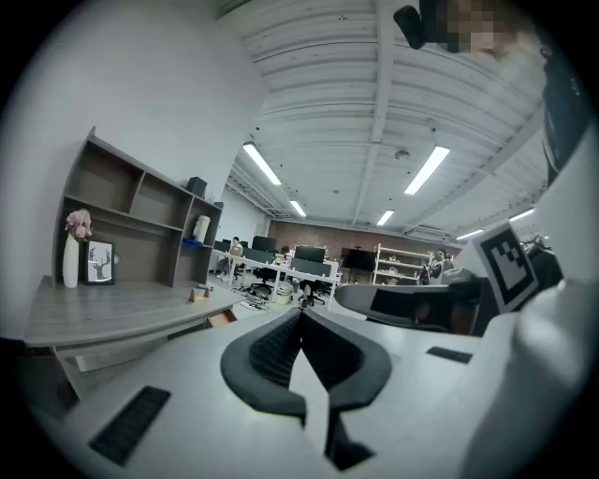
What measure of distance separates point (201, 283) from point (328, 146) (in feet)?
8.28

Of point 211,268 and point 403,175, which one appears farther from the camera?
point 211,268

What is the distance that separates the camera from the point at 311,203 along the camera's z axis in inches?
177.45

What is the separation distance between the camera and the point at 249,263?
9.941 feet

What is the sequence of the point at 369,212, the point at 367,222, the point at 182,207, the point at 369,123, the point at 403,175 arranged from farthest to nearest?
the point at 367,222 > the point at 369,212 > the point at 403,175 > the point at 369,123 > the point at 182,207

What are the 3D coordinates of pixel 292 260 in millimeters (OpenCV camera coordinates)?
(-112, 412, 2812)

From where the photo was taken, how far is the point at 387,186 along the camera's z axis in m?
2.72

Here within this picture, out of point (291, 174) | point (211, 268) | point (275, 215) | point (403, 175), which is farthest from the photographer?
point (275, 215)

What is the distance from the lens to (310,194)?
3.93 m

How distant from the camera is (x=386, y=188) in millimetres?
2803

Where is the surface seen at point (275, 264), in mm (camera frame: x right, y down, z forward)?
(-480, 521, 2984)

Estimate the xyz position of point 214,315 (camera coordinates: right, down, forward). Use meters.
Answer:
(-0.467, 0.426, 0.673)

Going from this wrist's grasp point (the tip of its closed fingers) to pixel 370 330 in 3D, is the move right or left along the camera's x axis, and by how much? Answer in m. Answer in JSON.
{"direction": "right", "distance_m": 0.033}

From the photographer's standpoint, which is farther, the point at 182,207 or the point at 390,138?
the point at 390,138

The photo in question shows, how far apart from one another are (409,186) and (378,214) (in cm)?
244.7

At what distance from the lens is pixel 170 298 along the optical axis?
506mm

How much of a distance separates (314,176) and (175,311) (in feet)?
10.62

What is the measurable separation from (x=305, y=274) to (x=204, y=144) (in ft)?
7.99

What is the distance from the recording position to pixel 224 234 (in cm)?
417.3

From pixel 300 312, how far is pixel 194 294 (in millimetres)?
730

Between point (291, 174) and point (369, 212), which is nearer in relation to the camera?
point (291, 174)

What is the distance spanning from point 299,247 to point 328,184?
169.4 centimetres

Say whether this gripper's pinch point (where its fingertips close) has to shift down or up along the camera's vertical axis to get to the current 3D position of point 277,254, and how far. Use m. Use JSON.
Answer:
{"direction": "down", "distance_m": 0.272}

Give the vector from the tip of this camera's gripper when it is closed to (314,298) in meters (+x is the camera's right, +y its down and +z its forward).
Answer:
(0.407, 1.395, 3.202)

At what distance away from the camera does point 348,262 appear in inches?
189.76

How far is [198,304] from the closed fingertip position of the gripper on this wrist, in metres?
0.71

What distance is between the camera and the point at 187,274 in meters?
0.84
